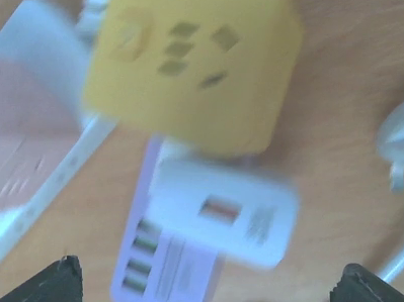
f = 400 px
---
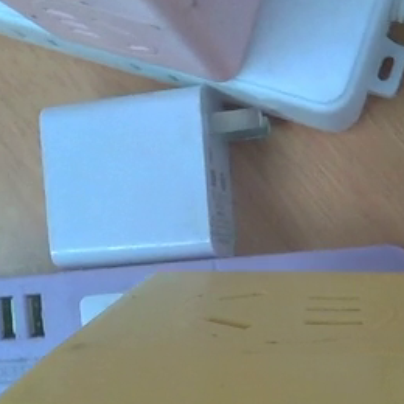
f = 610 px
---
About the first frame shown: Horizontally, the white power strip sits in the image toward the left.
